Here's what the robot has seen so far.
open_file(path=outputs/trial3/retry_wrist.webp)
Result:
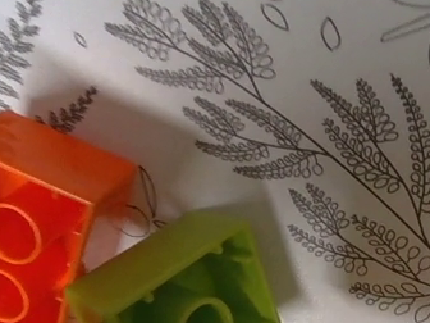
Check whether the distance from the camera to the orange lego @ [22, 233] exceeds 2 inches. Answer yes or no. yes
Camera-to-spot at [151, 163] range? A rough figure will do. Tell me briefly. Looks like 4 inches.
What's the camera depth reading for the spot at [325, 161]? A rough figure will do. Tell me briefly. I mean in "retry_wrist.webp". Maybe 4 inches.
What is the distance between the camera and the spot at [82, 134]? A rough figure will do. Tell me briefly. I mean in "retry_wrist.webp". Roughly 4 inches from the viewpoint.
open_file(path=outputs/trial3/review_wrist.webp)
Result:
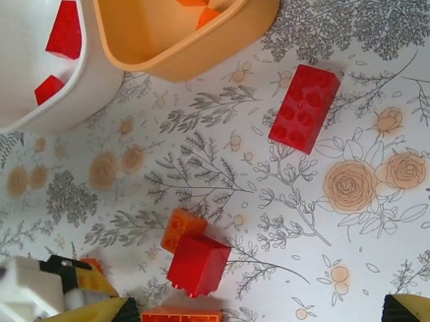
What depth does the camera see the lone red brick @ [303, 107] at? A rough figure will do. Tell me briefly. Around 11 inches.
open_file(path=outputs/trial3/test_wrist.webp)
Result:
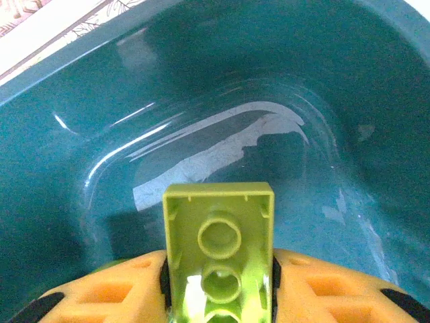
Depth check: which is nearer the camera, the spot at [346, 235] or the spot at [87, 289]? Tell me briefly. Closer: the spot at [87, 289]
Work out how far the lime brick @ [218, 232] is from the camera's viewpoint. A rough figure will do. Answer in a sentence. Its depth is about 3 inches.
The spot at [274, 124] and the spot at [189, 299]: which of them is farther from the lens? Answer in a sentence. It's the spot at [274, 124].
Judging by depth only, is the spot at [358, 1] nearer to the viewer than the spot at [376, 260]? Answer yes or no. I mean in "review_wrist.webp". no
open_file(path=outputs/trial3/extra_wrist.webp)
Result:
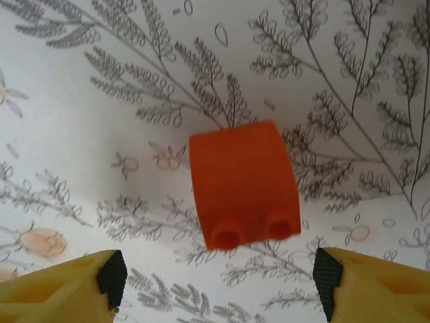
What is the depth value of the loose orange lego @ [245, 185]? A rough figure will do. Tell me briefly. Looks like 3 inches.
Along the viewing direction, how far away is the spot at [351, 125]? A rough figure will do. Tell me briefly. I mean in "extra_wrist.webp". 4 inches or so.
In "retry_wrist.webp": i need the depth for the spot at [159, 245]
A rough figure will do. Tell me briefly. 4 inches.
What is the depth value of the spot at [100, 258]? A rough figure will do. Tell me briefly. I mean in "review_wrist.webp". Roughly 16 inches.
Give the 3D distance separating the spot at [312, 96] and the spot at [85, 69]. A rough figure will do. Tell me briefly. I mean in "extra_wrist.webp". Best guess: 3 inches.
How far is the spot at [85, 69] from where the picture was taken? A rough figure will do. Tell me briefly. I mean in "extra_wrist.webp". 3 inches or so.
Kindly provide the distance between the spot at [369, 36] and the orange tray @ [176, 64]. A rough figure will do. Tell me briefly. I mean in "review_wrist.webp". Straight line: 6 inches.
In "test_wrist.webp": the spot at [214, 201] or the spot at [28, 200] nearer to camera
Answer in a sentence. The spot at [214, 201] is nearer.
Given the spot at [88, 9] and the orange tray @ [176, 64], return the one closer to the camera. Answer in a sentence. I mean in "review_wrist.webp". The orange tray @ [176, 64] is closer to the camera.
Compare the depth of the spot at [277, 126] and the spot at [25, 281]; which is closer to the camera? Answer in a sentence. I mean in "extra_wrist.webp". The spot at [25, 281] sits closer.
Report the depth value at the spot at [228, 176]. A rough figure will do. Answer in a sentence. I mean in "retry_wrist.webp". The camera is 4 inches from the spot at [228, 176].
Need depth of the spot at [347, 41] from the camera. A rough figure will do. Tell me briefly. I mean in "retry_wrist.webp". Maybe 3 inches.
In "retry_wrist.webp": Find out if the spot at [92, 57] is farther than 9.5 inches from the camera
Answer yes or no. no
